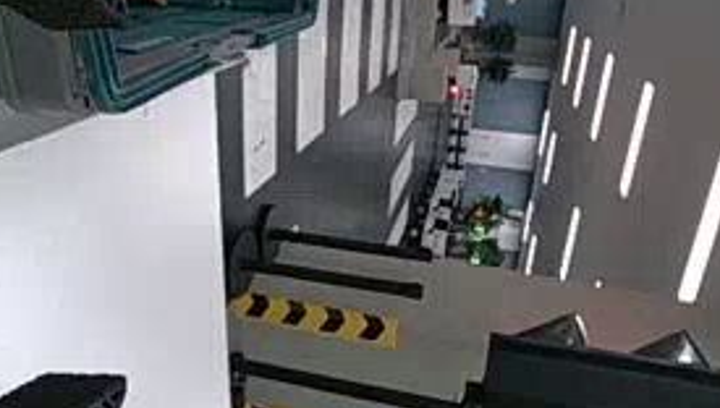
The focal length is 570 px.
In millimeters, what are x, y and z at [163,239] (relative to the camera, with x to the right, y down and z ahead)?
(-206, 37, 591)

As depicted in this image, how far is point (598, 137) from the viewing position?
324.41 inches

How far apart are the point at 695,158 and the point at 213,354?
4.697 meters

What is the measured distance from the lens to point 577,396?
1.735 meters

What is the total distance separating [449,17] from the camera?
879.2 centimetres

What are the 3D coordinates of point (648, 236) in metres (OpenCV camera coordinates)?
(2.674, 0.304, 5.326)

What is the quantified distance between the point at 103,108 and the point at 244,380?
2.876 meters

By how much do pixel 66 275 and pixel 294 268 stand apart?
2188 mm

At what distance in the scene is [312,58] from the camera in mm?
3419

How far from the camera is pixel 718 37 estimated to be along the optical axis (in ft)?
14.314

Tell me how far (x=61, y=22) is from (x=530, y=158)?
50.732 feet

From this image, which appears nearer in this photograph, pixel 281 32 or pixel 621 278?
pixel 281 32

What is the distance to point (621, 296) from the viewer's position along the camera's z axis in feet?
10.032

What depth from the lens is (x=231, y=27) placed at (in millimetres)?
382

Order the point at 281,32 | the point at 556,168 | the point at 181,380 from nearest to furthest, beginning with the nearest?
the point at 281,32 → the point at 181,380 → the point at 556,168

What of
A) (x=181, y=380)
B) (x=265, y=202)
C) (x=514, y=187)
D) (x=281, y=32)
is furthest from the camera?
(x=514, y=187)

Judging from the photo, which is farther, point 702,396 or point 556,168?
point 556,168

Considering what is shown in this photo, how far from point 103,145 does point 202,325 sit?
31.4cm

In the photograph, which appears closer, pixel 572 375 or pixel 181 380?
pixel 181 380

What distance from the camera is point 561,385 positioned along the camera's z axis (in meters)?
1.747

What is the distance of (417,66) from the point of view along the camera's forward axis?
22.412ft

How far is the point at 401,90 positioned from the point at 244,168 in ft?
14.261

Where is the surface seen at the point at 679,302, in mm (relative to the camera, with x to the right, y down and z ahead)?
(1677, 517, 3011)
